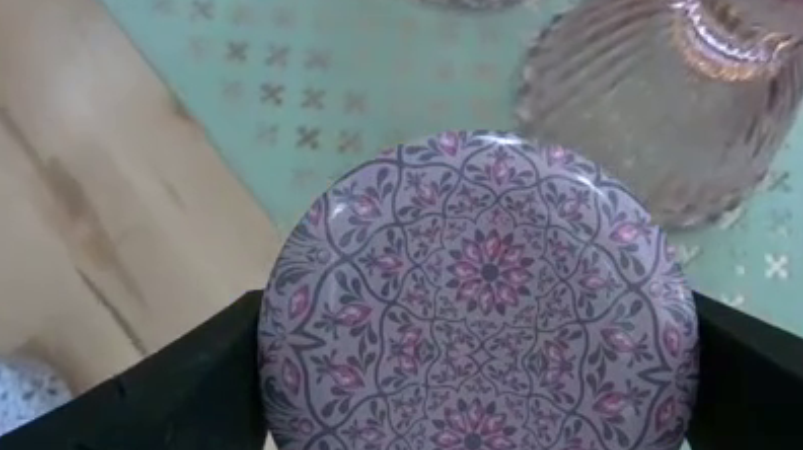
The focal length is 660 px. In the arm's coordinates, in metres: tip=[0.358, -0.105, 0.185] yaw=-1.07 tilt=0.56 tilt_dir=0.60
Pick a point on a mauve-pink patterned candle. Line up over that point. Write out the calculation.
Mauve-pink patterned candle: at (481, 349)
Spot straight below the gripper: (483, 325)
Gap right in the picture ≈ -0.001 m
Gap up in the picture ≈ -0.004 m
Picture right, in the arm's axes = (cos(yaw), sin(yaw)) = (cos(-1.07), sin(-1.07)) = (0.480, -0.877)
Picture up, in the arm's axes = (-sin(yaw), cos(yaw)) = (0.877, 0.480)
Move = gap right × picture right + gap up × picture up = -0.001 × (0.480, -0.877) + (-0.004) × (0.877, 0.480) = (-0.004, -0.001) m
Goal = tip + move = (0.358, -0.105) + (-0.004, -0.001) = (0.354, -0.106) m
Distance to move = √((-0.004)² + (-0.001)²) = 0.004 m
Lined up to begin with (within 0.02 m)? 0.004 < 0.02, so yes
